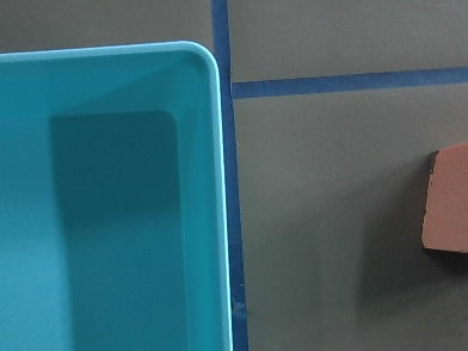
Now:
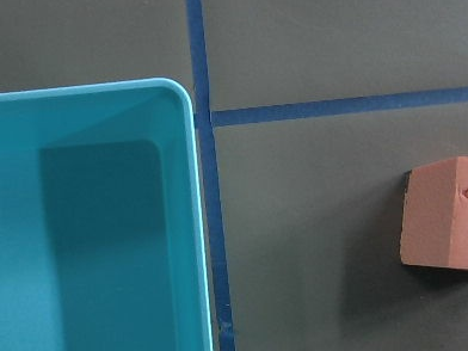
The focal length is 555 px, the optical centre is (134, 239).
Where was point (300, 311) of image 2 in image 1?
[316, 293]
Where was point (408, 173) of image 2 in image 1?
[435, 154]
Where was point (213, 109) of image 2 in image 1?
[233, 79]
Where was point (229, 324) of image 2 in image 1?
[242, 304]
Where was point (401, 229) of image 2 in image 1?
[424, 212]
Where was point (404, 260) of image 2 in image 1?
[426, 244]
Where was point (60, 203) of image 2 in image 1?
[70, 175]
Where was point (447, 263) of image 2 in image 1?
out of view
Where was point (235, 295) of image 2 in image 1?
[250, 275]
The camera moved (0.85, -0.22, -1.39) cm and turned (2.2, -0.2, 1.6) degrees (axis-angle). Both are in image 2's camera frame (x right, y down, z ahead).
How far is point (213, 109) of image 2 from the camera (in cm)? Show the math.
Match in image 1: (233, 79)
Lens distortion: small
Corrected for the turn = (233, 79) rotated by (-2.2, 0.2, -1.6) degrees = (230, 99)
Disparity in x = 230 - 213 = 17 px
Pixels from centre = 230 - 134 = 96 px
Depth = (focal length · move right - pixels from centre · move ahead) / disparity = (555 · 0.85 - 96 · (-1.39)) / 17 = (471.75 - (-133.44)) / 17 = 605.19 / 17 = 35.6 cm
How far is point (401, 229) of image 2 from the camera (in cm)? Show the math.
Match in image 1: (424, 212)
Lens distortion: small
Corrected for the turn = (424, 212) rotated by (-2.2, 0.2, -1.6) degrees = (425, 225)
Disparity in x = 425 - 401 = 24 px
Pixels from centre = 425 - 134 = 291 px
Depth = (focal length · move right - pixels from centre · move ahead) / disparity = (555 · 0.85 - 291 · (-1.39)) / 24 = (471.75 - (-404.49)) / 24 = 876.24 / 24 = 36.5 cm
